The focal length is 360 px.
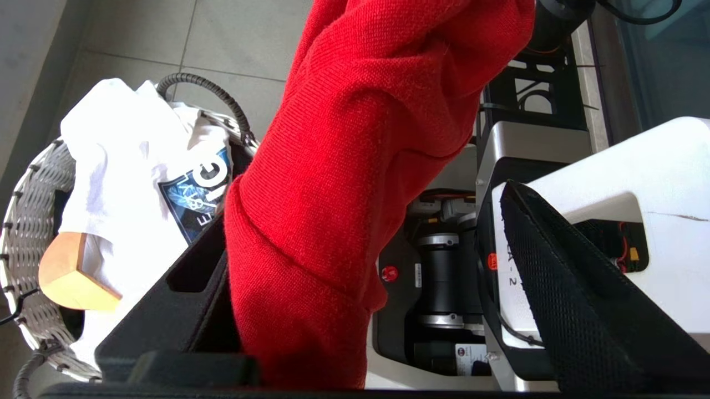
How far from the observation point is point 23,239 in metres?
0.461

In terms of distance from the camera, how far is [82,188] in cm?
46.2

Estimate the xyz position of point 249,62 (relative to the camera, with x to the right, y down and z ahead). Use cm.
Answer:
(-28.3, -37.6, 95.5)

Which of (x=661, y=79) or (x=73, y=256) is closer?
(x=73, y=256)

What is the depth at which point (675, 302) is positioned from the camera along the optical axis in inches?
9.16

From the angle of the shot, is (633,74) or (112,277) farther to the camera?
(633,74)

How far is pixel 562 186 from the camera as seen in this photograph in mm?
341

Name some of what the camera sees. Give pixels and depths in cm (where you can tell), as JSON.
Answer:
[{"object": "red cloth", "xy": [355, 167]}, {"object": "white printed T-shirt", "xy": [128, 167], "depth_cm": 47.9}, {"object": "basket", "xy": [28, 221], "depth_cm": 46.6}]

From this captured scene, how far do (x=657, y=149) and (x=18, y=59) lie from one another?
1.031 m

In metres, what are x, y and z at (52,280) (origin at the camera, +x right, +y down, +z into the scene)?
(-0.372, 0.096, 0.437)

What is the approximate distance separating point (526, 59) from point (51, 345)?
72.6 cm

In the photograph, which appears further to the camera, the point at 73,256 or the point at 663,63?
the point at 663,63

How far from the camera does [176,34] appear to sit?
0.940 metres

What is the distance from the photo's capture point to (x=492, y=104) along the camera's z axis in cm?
48.3

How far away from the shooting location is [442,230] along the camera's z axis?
722 millimetres

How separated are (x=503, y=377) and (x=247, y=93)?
84.1 cm

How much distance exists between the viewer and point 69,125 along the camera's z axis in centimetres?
47.1

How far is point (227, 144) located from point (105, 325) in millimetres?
283
